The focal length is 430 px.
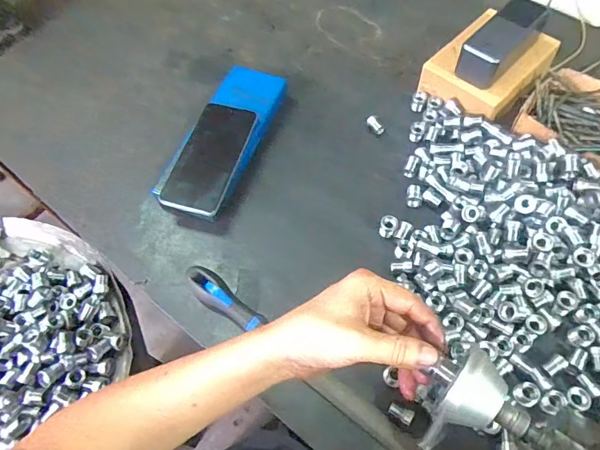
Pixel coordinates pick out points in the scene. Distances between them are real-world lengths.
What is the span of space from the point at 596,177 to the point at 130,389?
549 millimetres

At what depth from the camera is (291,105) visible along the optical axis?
62.8 centimetres

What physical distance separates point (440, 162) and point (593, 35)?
41.3 cm

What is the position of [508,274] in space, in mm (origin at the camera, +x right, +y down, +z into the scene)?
(230, 55, 483)

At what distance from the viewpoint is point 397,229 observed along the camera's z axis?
52.2 cm

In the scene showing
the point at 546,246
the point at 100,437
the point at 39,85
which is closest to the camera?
the point at 100,437

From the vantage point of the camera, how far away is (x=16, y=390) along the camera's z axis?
479mm

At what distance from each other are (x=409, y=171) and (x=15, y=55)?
0.687 metres

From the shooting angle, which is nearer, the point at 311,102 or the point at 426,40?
the point at 311,102

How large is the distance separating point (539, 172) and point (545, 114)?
105mm

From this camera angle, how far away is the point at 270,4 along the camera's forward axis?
802 millimetres

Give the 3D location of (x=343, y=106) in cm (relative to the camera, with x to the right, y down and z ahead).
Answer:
(6.5, -17.8, 64.7)

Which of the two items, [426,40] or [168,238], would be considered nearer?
[168,238]

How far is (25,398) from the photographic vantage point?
47.7 cm

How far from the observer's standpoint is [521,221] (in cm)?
51.0

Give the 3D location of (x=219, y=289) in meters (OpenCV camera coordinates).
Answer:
(-0.090, 0.072, 0.480)

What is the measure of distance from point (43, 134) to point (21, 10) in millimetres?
359

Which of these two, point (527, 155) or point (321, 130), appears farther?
point (321, 130)

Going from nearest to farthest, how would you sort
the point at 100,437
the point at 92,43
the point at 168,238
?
the point at 100,437
the point at 168,238
the point at 92,43

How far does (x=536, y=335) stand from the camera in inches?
17.91

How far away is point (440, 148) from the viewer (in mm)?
585

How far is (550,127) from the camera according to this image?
577 millimetres

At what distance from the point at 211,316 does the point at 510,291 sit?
32.9cm
